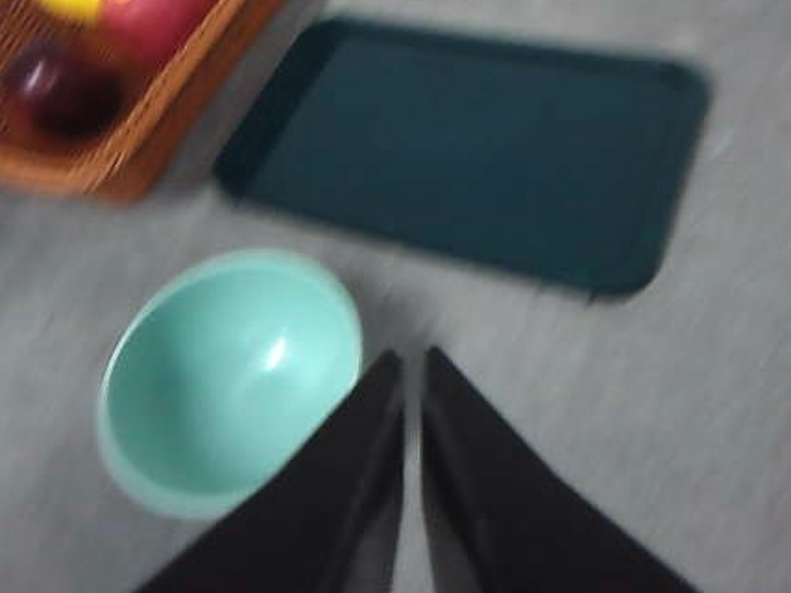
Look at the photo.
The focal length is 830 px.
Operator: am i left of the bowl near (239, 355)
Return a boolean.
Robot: False
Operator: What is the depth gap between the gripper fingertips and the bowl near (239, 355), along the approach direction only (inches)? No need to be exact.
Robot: ~10 inches.
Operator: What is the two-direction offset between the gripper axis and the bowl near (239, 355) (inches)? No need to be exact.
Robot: 3 inches to the left / 7 inches down.
